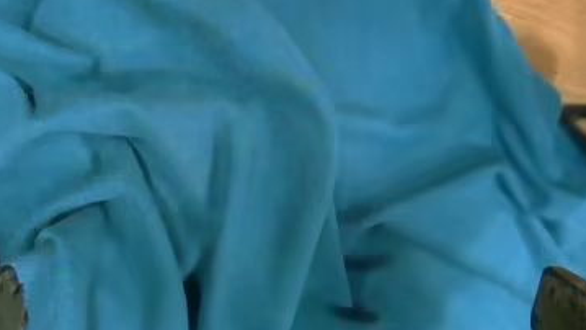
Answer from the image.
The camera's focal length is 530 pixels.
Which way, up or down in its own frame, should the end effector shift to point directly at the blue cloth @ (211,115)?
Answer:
down
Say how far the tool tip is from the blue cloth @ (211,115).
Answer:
0.201 meters
